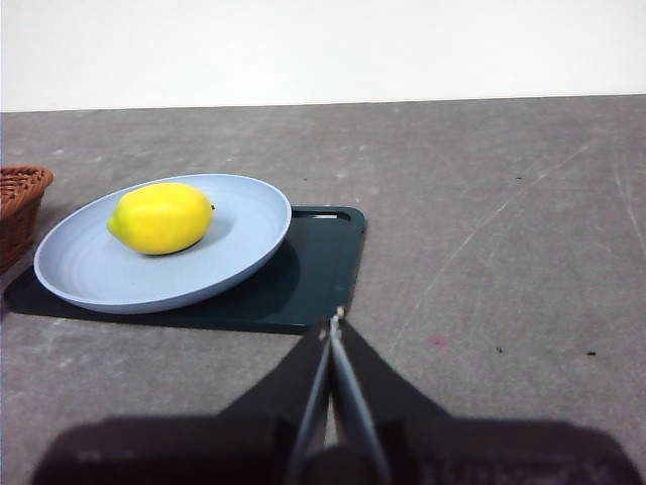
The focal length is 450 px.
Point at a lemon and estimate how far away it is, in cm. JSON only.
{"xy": [160, 218], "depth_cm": 34.1}
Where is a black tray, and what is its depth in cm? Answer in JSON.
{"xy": [303, 268], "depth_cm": 35.5}
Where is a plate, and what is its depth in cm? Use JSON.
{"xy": [242, 237], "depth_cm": 38.7}
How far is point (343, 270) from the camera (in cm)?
34.7
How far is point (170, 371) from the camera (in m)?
0.283
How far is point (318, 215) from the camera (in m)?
0.424
